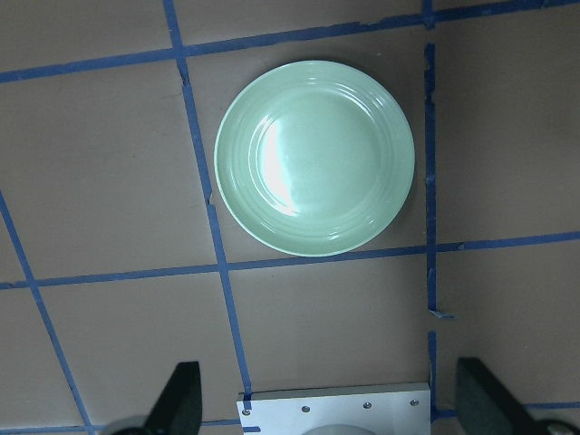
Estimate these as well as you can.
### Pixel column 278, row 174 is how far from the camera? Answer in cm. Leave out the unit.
44.4

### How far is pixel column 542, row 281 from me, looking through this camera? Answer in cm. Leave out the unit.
47.8

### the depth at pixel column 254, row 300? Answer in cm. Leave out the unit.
50.8

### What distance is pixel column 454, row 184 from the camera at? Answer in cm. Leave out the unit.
44.2

